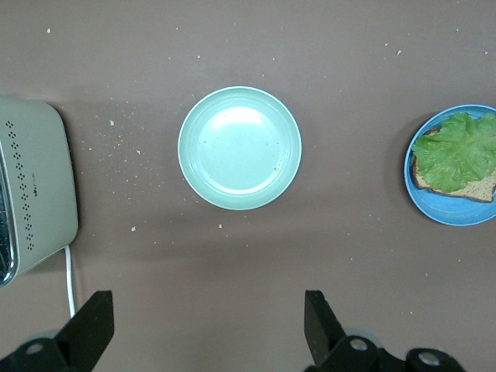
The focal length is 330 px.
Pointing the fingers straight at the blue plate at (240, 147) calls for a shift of 0.025m to the right and 0.073m up.
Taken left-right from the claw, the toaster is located 0.248m to the left.
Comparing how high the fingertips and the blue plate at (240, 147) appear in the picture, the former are lower.
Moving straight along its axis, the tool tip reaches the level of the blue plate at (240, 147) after 0.377m.
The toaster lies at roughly 0.393m from the camera.
